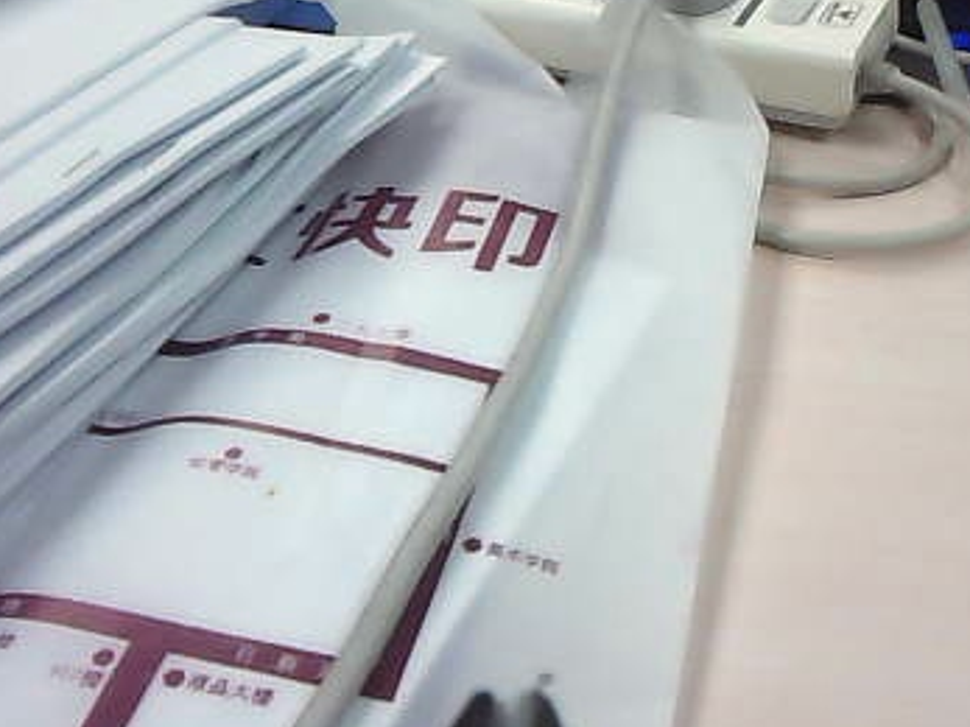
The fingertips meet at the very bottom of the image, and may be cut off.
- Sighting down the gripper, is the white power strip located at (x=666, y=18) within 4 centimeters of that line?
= No
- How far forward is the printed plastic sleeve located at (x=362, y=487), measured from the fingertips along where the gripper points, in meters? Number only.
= 0.145
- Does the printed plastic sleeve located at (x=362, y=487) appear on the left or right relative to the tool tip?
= left
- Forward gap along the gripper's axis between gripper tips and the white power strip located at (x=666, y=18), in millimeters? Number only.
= 377
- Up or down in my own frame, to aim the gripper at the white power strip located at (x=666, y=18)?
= down
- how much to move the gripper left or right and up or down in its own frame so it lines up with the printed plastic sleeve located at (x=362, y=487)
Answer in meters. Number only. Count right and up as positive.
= -0.051, -0.107
